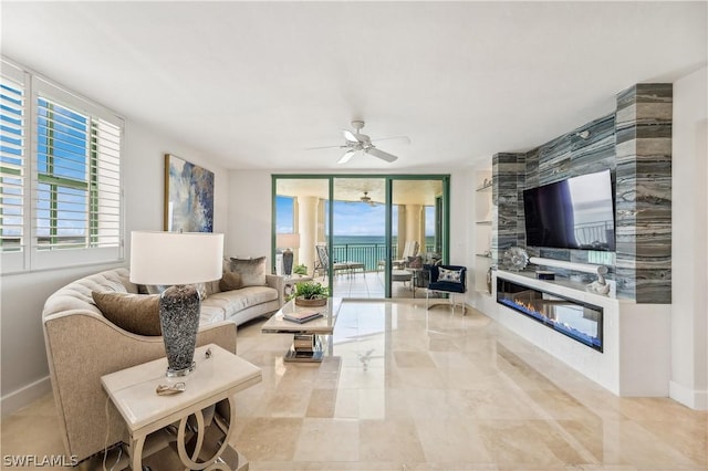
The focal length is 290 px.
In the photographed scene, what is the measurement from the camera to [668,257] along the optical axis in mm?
2273

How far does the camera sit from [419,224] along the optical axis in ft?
18.5

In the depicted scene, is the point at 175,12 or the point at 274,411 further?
the point at 274,411

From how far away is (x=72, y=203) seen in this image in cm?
249

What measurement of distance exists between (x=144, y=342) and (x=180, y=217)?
2.77 metres

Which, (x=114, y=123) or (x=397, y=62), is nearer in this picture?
(x=397, y=62)

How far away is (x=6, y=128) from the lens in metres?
2.01

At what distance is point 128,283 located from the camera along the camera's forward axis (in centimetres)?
269

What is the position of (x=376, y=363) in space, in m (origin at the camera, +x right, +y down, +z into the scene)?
(0.22, 1.26, 2.86)

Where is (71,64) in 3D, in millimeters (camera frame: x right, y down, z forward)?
(-2050, -1240, 2105)

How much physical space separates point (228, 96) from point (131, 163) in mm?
1551

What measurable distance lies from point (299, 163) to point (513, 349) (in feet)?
13.4

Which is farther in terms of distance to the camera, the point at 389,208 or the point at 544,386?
the point at 389,208

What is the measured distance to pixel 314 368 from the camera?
2750 millimetres

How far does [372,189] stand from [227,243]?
9.79 feet

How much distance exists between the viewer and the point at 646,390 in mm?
2301

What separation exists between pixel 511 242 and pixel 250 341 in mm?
3812

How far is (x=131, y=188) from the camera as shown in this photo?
319cm

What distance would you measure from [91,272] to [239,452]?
222 cm

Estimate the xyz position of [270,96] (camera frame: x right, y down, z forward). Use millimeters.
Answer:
(-728, -1211, 2531)

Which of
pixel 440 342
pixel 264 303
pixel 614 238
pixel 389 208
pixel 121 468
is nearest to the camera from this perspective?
pixel 121 468

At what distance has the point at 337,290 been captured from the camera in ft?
18.9

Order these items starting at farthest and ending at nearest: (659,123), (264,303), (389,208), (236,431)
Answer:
1. (389,208)
2. (264,303)
3. (659,123)
4. (236,431)
